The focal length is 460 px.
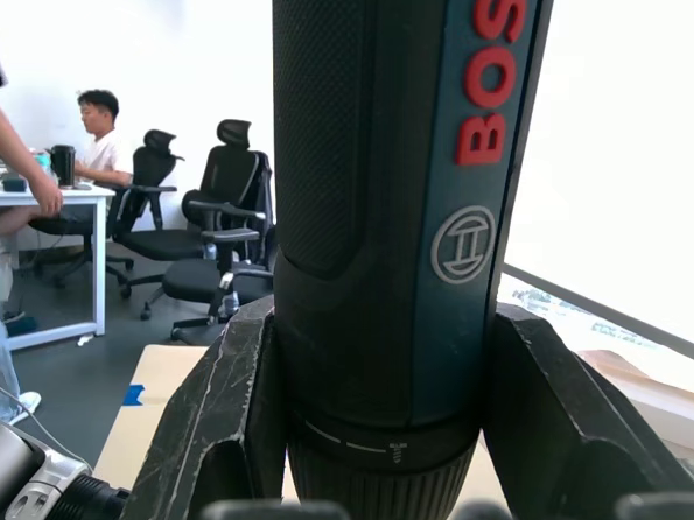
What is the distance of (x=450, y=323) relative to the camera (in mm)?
66

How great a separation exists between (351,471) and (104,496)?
274mm

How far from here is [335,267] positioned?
0.207 feet

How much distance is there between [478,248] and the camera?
6.4 cm

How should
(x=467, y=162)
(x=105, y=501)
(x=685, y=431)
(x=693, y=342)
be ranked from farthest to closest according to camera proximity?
(x=693, y=342) → (x=685, y=431) → (x=105, y=501) → (x=467, y=162)

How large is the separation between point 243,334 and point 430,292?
3.3 centimetres

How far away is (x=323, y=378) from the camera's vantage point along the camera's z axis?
0.235 feet

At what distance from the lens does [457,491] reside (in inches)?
3.40

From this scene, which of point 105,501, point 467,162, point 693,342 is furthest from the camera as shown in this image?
point 693,342

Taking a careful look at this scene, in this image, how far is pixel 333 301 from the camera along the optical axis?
0.065 m

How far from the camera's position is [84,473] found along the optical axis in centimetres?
29.1

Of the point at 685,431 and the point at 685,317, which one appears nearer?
the point at 685,431

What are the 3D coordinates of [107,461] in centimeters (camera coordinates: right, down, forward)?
(-21.9, 18.5, 41.6)

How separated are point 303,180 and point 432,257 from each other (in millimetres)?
20

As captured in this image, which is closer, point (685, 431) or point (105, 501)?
point (105, 501)

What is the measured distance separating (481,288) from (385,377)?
0.019 m

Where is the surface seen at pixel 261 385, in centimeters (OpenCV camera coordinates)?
(-1.2, 1.8, 6.5)

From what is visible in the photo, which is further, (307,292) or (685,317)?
(685,317)

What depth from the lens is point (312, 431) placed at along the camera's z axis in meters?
0.077

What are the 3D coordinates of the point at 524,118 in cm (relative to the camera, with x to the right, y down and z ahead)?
(2.4, -1.9, 6.2)

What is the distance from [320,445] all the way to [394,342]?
26mm

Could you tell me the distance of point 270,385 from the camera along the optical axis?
2.78 inches

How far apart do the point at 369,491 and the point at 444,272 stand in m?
0.041
